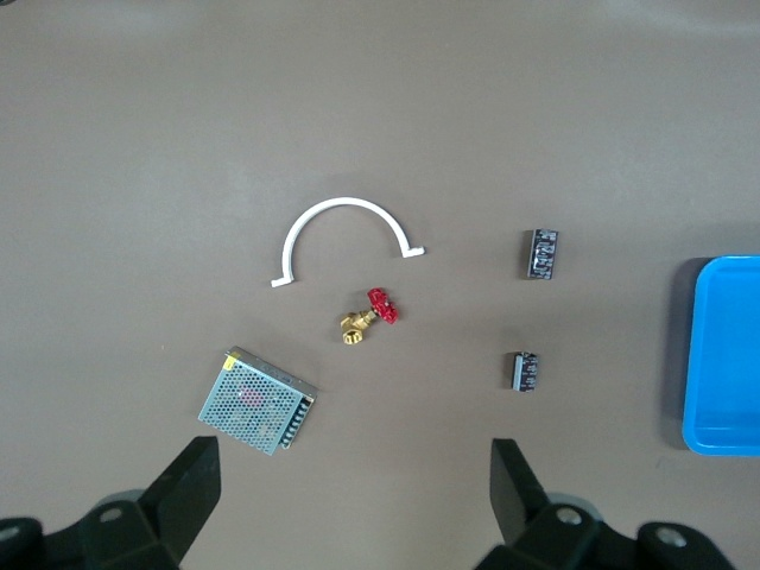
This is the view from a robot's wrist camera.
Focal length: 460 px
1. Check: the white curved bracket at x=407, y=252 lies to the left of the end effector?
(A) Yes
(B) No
(B) No
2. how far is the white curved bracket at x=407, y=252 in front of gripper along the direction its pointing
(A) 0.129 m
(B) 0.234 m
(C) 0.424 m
(C) 0.424 m
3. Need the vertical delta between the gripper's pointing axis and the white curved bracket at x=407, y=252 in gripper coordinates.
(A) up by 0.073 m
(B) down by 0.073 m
(A) up by 0.073 m
